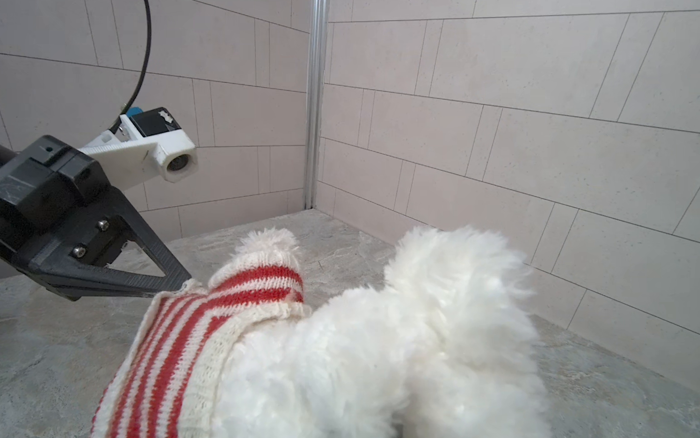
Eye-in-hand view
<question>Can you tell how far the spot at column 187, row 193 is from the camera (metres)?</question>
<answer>Roughly 0.739 m from the viewpoint.</answer>
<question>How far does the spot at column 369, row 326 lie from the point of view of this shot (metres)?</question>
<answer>It's about 0.091 m away.</answer>
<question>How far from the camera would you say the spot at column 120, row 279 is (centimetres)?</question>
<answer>That's 20.0 cm.</answer>
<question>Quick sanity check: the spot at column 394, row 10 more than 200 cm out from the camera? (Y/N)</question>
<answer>N</answer>
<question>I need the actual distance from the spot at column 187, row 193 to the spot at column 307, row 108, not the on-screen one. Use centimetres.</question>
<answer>The distance is about 39.3 cm.</answer>
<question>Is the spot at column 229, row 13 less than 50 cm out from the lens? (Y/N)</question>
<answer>N</answer>
